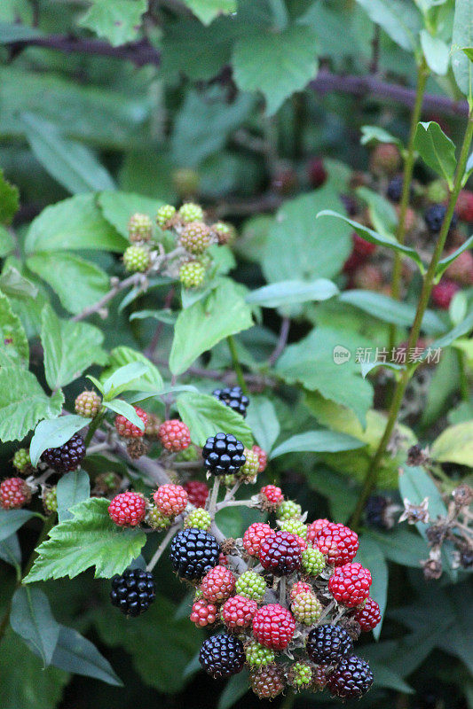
teleop here, will the ripe black blackberry at (193,553) fit between the pads at 4 cm open?
Answer:
Yes.
Depth reading at the ripe black blackberry at (193,553)? Answer in a sentence.
Answer:
The ripe black blackberry at (193,553) appears at a camera distance of 37.2 cm.
Q: distance between the green leaf at (86,545) and the ripe black blackberry at (193,553)? Answer in a sentence.
Answer:
In the real scene, the green leaf at (86,545) and the ripe black blackberry at (193,553) are separated by 4.4 cm, point to point.
